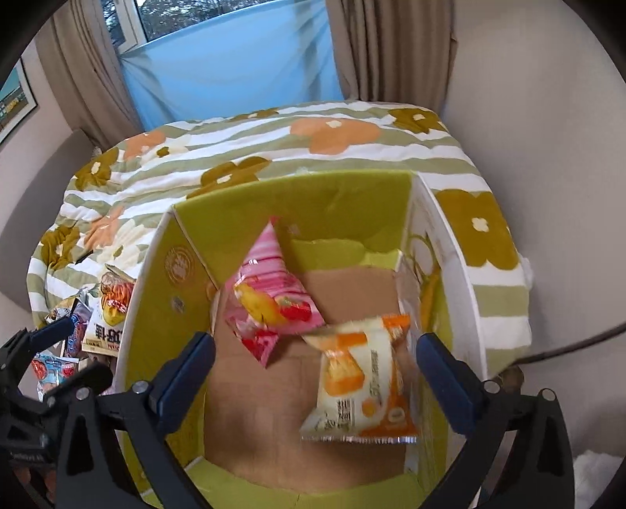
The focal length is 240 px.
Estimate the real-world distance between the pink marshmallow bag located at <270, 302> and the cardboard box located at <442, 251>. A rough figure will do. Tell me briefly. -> Straight line: 0.14 m.
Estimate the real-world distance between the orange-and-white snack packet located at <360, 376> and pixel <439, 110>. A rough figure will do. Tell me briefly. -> Straight line: 1.31 m.
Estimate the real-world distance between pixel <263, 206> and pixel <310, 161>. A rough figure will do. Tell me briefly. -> Straight line: 0.54 m.
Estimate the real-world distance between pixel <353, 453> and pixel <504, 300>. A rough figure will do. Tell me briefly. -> Straight line: 0.47 m.
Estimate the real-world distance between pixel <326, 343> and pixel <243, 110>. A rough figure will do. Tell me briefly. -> Straight line: 1.42 m.
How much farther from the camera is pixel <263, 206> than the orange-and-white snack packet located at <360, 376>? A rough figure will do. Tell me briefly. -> 0.05 m more distance.
